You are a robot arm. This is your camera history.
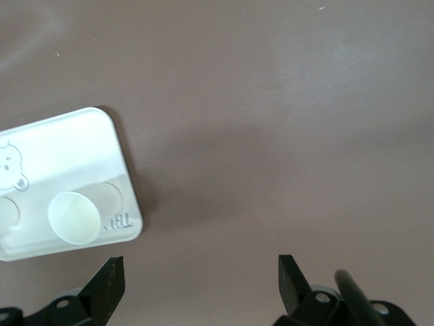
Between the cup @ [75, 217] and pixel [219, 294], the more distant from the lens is pixel [219, 294].
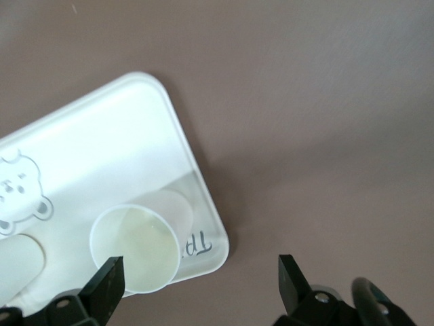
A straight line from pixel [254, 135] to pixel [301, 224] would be 0.10m long.
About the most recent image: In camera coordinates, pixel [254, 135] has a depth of 0.26m.
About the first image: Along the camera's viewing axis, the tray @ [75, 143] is 0.41m out.
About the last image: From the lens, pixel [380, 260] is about 0.26m away.
